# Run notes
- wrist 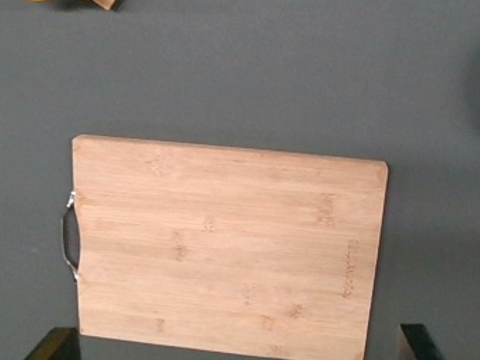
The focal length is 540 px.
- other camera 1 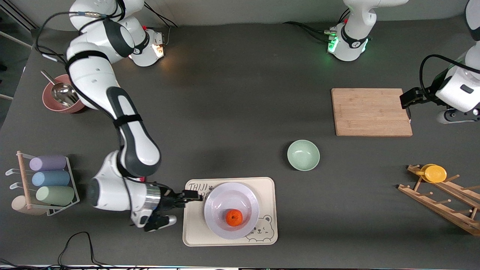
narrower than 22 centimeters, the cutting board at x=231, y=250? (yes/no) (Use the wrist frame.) No.
